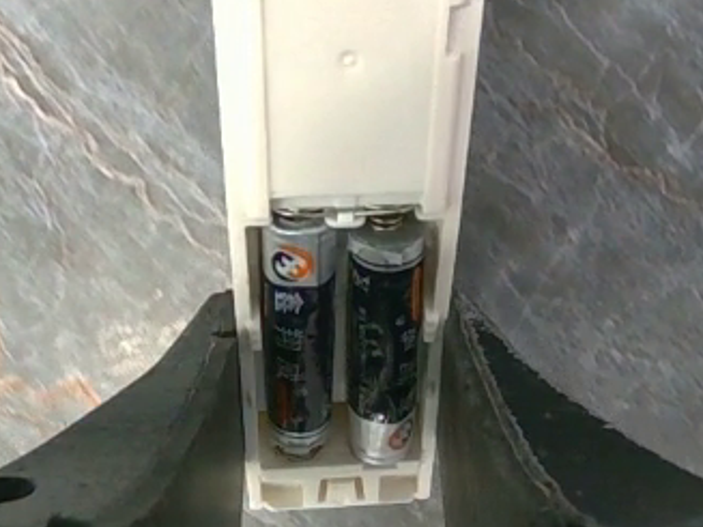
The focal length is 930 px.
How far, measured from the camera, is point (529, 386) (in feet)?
0.331

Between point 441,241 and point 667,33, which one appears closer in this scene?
point 441,241

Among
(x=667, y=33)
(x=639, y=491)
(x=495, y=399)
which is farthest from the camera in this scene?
(x=667, y=33)

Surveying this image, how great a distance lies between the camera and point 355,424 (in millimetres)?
136

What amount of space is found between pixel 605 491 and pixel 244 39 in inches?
2.30

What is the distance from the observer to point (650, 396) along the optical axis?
16.6 cm

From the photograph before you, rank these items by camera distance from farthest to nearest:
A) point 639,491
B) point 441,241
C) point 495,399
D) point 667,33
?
point 667,33, point 441,241, point 495,399, point 639,491

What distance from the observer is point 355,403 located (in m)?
0.134

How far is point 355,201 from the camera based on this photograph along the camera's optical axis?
0.114 m

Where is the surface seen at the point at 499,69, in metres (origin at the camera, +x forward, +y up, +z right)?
(0.150, 0.032, 0.024)

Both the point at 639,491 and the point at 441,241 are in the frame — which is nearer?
the point at 639,491

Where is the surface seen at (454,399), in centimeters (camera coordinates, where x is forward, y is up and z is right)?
(9.8, -1.4, 1.1)

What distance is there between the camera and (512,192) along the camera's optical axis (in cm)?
15.6

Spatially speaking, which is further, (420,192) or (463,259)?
(463,259)

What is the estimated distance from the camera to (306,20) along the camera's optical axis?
0.099 metres

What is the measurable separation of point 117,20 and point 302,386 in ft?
0.228

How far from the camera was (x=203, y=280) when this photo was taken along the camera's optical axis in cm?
16.5

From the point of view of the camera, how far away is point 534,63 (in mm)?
149

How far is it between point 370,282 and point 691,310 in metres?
0.070

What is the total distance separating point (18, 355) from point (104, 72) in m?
0.056

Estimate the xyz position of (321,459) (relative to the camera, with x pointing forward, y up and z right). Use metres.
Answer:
(0.139, -0.029, -0.004)

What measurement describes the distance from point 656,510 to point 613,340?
127mm
